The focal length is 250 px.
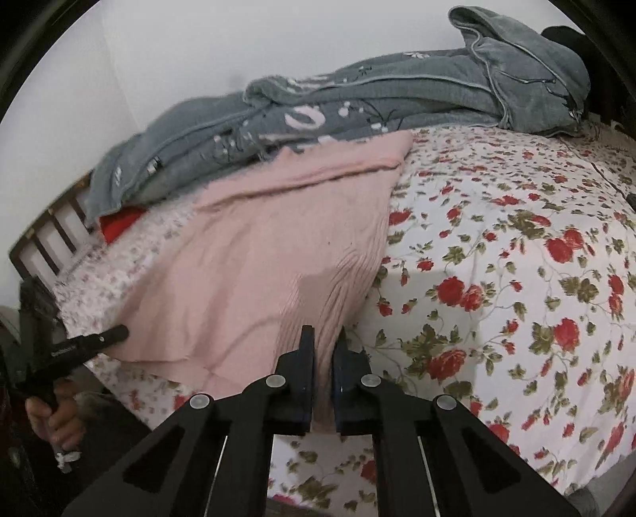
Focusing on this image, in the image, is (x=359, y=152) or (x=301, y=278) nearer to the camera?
(x=301, y=278)

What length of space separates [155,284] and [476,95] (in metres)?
0.676

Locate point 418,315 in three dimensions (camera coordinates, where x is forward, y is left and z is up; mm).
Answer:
(134, -56, -26)

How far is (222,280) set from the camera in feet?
0.711

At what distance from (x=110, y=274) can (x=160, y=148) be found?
41.8 cm

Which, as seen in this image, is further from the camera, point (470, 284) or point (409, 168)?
point (409, 168)

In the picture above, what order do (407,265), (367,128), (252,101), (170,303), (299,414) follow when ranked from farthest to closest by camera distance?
(252,101)
(367,128)
(170,303)
(407,265)
(299,414)

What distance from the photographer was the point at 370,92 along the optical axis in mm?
425

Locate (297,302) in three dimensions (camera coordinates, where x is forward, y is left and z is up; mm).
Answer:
(157, 16, -21)

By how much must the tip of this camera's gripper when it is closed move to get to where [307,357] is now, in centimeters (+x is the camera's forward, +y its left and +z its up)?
(-3.6, 0.7, 0.2)

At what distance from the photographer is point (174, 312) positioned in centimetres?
21.5

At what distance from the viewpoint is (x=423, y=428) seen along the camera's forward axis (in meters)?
0.062

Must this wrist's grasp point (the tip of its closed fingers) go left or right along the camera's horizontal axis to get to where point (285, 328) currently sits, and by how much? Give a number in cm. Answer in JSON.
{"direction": "left", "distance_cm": 2.4}

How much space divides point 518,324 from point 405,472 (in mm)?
111

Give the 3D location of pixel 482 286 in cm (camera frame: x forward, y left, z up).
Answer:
(12.5, -9.6, -1.0)

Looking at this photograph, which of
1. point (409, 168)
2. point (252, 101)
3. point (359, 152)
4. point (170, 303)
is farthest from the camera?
point (252, 101)

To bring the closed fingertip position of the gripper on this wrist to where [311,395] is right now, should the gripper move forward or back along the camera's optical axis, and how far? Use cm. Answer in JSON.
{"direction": "back", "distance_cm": 5.4}

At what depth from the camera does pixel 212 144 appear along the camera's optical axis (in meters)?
0.576

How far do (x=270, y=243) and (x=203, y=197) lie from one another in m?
0.295

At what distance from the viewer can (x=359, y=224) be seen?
205 mm

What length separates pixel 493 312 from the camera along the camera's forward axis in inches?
4.51

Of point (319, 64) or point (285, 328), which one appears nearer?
point (285, 328)

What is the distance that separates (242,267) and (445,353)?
180 mm

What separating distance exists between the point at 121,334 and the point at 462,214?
376 mm

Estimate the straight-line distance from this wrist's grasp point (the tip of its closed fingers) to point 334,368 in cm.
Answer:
3.8

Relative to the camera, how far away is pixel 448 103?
39.2cm

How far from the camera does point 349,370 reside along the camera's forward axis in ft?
0.285
